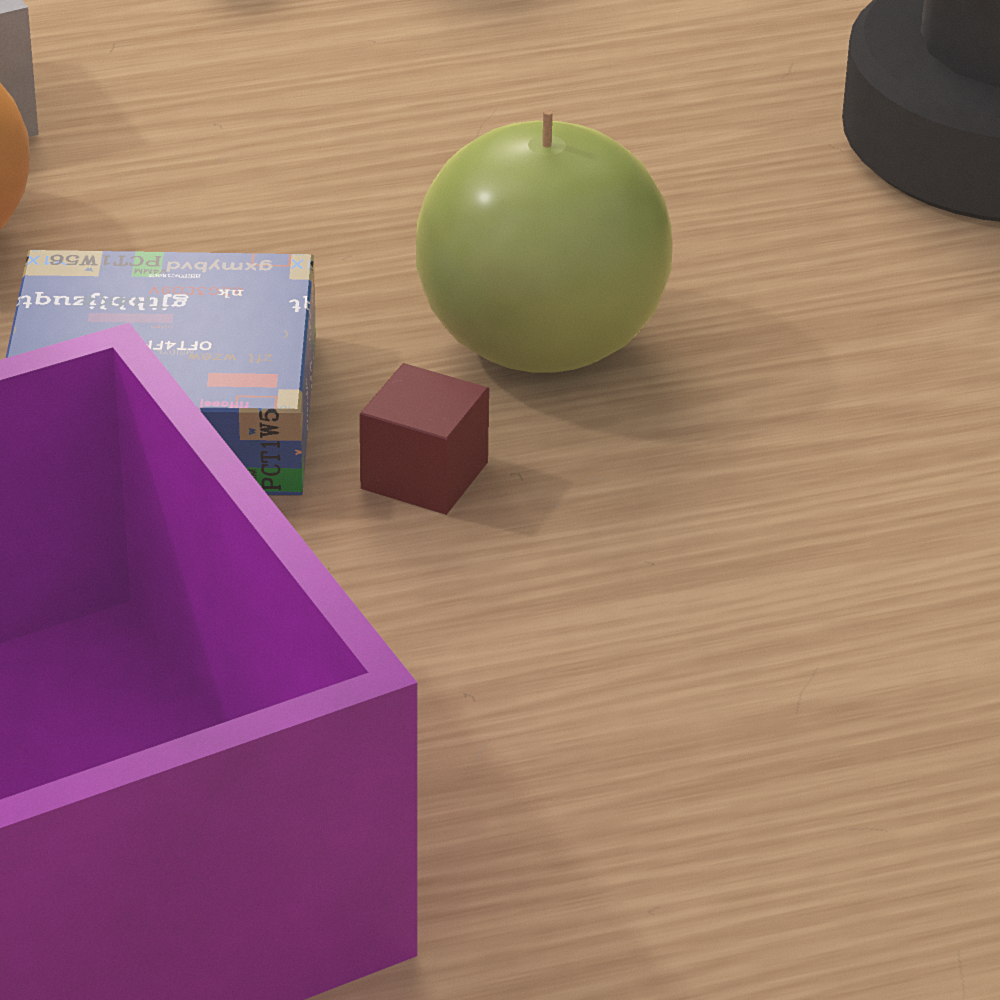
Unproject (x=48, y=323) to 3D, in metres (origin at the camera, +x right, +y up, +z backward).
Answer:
(-0.120, 0.047, -0.862)

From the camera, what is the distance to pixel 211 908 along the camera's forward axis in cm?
67.9

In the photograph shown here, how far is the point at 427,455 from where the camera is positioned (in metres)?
0.836

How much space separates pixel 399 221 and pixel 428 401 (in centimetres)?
12.6

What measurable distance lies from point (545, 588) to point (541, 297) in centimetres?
8.3

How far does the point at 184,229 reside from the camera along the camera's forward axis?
3.117 feet

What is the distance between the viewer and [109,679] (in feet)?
2.586

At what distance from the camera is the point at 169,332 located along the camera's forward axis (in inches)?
33.84

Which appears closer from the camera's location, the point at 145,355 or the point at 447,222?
the point at 145,355

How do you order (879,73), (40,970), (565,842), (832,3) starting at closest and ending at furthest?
(40,970), (565,842), (879,73), (832,3)

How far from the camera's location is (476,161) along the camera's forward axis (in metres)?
0.868

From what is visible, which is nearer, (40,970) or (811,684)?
(40,970)

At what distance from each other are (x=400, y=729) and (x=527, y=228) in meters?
0.214

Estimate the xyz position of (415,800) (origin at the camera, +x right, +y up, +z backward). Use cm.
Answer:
(-1.8, -6.4, -69.2)

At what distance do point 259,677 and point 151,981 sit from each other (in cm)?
8.5

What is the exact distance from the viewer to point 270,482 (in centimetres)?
84.8

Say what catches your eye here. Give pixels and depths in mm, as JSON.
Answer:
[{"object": "cube", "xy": [424, 438], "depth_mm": 833}]

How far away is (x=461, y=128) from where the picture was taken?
3.270 ft
